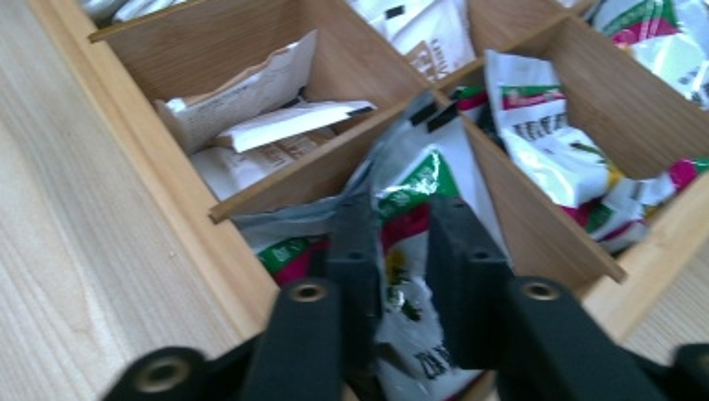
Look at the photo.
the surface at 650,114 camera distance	13.4 centimetres.
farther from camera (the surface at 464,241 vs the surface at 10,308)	The surface at 10,308.
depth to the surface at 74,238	16.5 centimetres.
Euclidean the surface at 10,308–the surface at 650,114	24.1 centimetres.
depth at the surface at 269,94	15.7 centimetres.
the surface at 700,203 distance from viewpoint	10.8 centimetres.
